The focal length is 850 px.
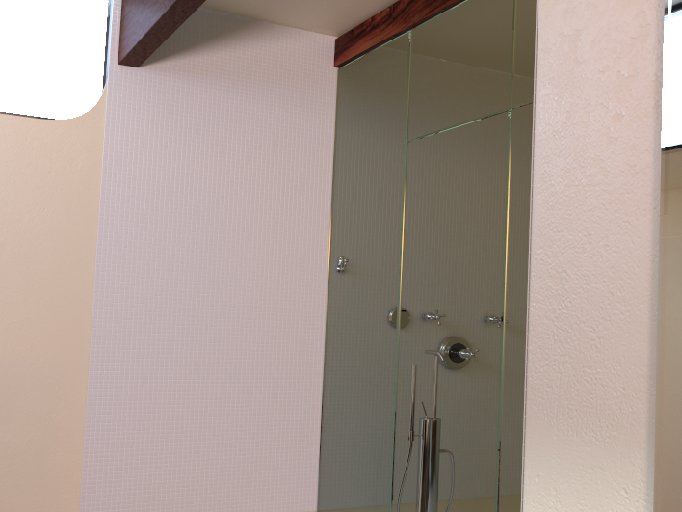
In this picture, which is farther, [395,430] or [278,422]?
[278,422]

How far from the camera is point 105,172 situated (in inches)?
142

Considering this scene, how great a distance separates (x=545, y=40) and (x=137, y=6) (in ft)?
8.66

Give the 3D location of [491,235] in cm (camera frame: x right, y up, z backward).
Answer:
(52, 7, -292)

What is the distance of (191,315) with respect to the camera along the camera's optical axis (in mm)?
3740

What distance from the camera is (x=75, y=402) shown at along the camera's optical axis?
138 inches

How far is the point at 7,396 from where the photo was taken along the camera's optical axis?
3.40m

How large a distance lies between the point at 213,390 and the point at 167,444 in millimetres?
300

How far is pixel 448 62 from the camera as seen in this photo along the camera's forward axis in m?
3.28

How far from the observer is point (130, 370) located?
3.61 metres

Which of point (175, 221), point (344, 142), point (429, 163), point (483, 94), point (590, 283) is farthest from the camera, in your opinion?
point (344, 142)

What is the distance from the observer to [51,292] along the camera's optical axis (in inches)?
137

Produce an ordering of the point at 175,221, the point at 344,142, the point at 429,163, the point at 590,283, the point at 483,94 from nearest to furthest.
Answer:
1. the point at 590,283
2. the point at 483,94
3. the point at 429,163
4. the point at 175,221
5. the point at 344,142

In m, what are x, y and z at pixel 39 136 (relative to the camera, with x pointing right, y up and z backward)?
(-1.22, 0.48, -3.51)

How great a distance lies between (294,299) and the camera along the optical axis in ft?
13.0

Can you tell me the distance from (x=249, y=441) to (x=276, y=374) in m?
0.32

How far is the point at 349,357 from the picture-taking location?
3789 mm

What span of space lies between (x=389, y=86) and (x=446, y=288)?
1018 mm

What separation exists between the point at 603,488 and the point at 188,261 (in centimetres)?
295

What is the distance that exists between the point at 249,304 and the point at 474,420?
1.33 m

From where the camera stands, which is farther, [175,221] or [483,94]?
[175,221]

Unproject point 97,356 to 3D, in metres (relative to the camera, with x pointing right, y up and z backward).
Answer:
(-1.00, -0.41, -3.55)
